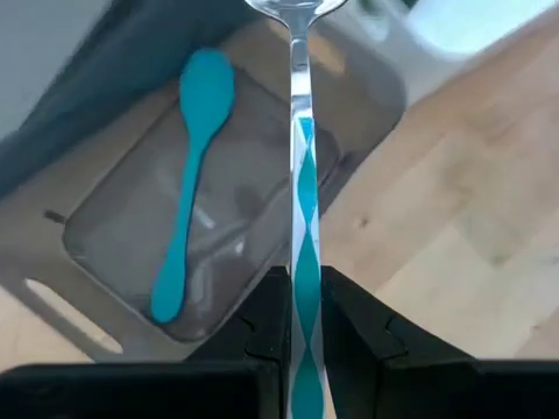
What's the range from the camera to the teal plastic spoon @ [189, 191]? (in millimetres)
Maybe 244 mm.
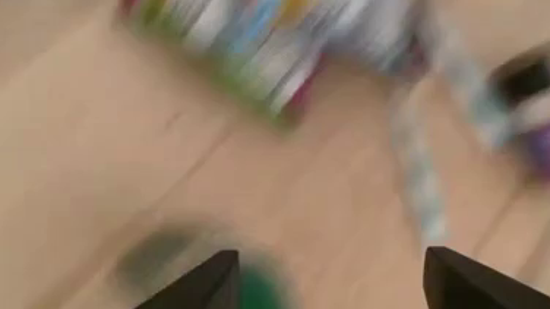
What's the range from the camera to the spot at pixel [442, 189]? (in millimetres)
Maybe 328 mm.
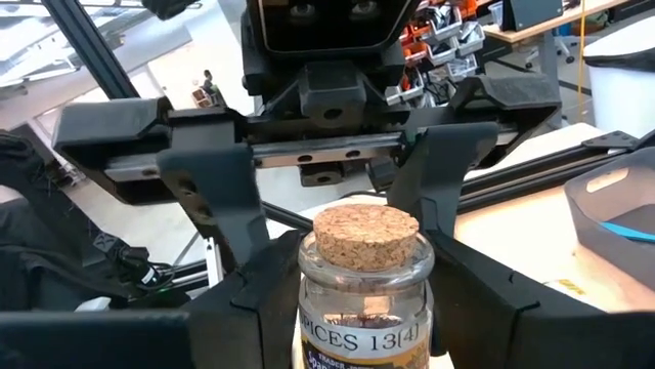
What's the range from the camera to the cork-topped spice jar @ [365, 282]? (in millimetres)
Maybe 82 mm.
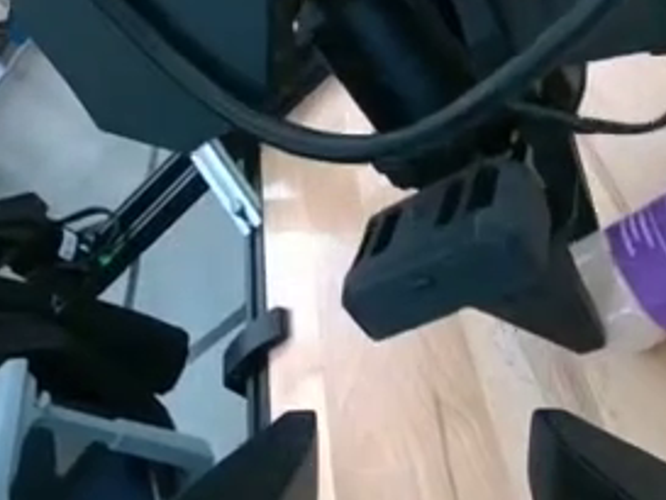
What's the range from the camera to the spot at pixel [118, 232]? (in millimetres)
Maybe 768 mm.
